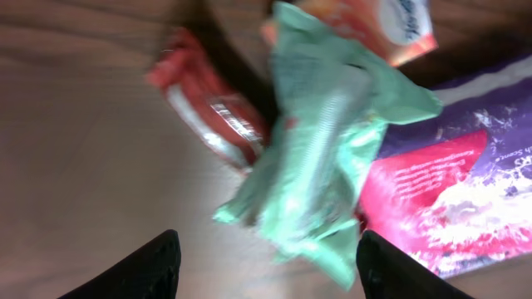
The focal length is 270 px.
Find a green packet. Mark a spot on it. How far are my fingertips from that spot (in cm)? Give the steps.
Where the fingertips would meet: pixel (265, 245), depth ~ 9.5 cm
Green packet: pixel (346, 95), depth ~ 10.3 cm
Forward = object depth - fingertip depth = 10.3 - 9.5 = 0.8 cm
Right of the fingertips ~ 3.1 cm
Down from the fingertips ~ -5.5 cm
Total distance = sqrt(forward**2 + right**2 + down**2) = sqrt(0.8**2 + 3.1**2 + (-5.5)**2) = 6.4 cm
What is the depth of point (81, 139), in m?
0.182
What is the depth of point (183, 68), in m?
0.145
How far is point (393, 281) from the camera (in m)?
0.067
